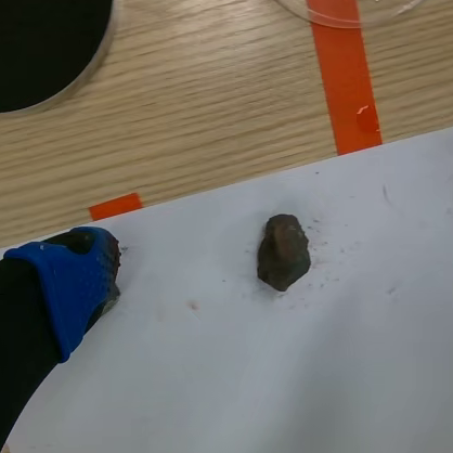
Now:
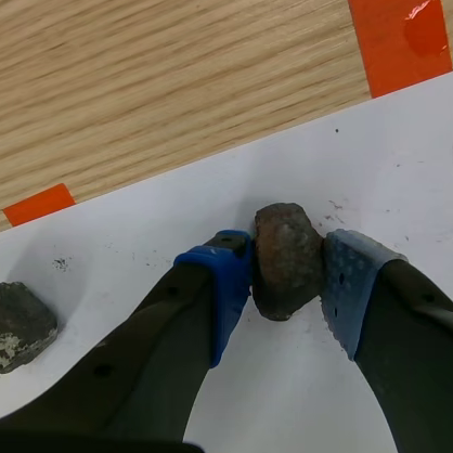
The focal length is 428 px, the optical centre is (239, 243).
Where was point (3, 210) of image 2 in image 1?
[89, 208]
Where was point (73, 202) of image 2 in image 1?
[141, 206]
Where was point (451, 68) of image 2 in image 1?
[381, 143]
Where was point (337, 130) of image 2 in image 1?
[317, 173]
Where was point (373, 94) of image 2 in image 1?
[338, 153]
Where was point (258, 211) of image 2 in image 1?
[270, 218]
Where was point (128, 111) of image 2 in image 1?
[189, 149]
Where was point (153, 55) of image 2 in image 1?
[209, 117]
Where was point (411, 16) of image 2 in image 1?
[359, 112]
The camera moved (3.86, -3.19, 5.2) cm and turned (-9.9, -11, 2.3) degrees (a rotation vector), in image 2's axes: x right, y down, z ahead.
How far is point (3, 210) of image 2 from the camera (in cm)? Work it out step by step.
In image 1: (89, 208)
Lens distortion: small
Corrected for the turn = (89, 208) rotated by (9.9, 11, -2.3) degrees = (171, 139)
Parallax in x = 171 - 3 = 168 px
Pixels from centre = 171 - 239 = -68 px
Depth = (focal length · move right - pixels from centre · move ahead) / parallax = (428 · 3.86 - (-68) · 5.2) / 168 = (1652.08 - (-353.6)) / 168 = 2005.68 / 168 = 11.9 cm
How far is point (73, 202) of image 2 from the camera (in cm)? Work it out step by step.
In image 1: (141, 206)
Lens distortion: small
Corrected for the turn = (141, 206) rotated by (9.9, 11, -2.3) degrees = (220, 134)
Parallax in x = 220 - 73 = 147 px
Pixels from centre = 220 - 239 = -19 px
Depth = (focal length · move right - pixels from centre · move ahead) / parallax = (428 · 3.86 - (-19) · 5.2) / 147 = (1652.08 - (-98.8)) / 147 = 1750.88 / 147 = 11.9 cm
